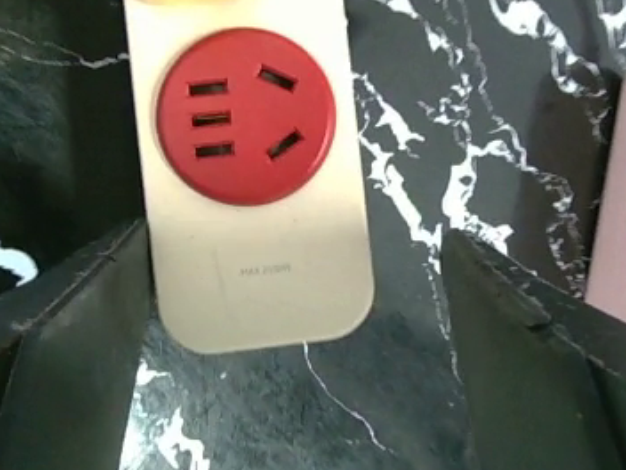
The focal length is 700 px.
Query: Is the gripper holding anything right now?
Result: No, the gripper's jaws are open and don't appear to be holding anything.
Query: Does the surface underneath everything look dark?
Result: Yes, it does.
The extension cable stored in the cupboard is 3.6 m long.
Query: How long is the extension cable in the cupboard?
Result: 3.6 m
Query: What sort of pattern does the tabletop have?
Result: It has a marble-like pattern of white veins on a black background.
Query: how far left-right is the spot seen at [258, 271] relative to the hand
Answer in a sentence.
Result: The left/right displacement of the spot seen at [258, 271] relative to the tool tip is 9 millimeters left.
